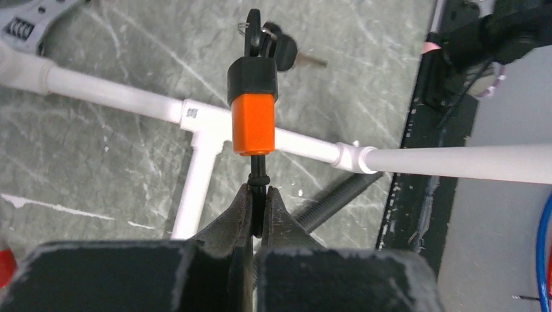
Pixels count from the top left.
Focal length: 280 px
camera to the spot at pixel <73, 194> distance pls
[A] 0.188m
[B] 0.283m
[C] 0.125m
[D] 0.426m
B
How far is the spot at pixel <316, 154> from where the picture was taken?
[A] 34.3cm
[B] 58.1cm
A
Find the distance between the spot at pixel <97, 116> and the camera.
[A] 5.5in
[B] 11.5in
B
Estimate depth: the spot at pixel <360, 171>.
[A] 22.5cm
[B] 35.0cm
B
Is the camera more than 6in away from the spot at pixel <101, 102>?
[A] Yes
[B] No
A
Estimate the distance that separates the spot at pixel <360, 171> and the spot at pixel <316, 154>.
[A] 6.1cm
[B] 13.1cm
A
